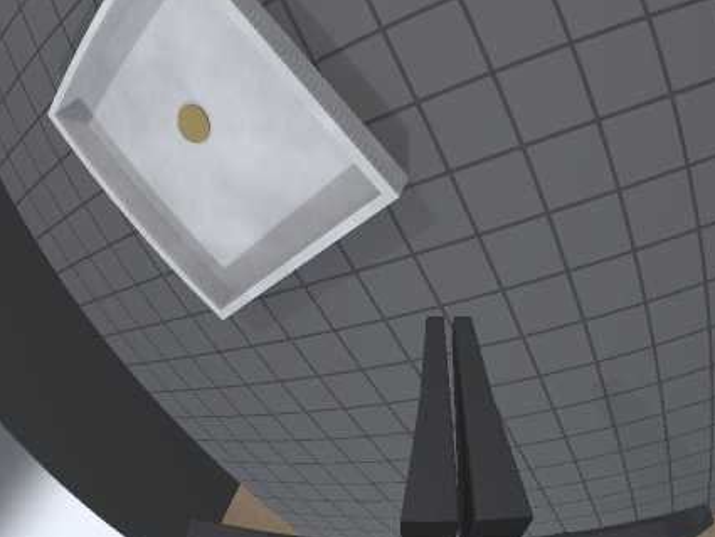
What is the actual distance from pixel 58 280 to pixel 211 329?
1.416 feet

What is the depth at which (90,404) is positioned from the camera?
0.609 m

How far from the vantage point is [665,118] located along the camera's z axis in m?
0.171

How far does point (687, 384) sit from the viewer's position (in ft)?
0.840

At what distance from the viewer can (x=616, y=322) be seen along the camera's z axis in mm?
243

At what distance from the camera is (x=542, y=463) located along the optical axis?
0.340 m

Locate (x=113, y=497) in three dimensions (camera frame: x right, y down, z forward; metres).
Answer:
(-0.374, 0.356, 0.591)

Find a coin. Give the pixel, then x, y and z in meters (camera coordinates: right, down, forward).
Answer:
[194, 123], at (-0.093, -0.078, 0.242)

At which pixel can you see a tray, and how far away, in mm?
[254, 120], 231 mm

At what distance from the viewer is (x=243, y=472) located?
0.494 meters

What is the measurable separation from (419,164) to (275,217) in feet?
0.299

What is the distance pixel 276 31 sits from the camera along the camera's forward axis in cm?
19.7

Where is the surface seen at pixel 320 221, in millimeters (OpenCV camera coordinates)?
(-20, -26, 256)

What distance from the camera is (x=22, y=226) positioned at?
22.47 inches
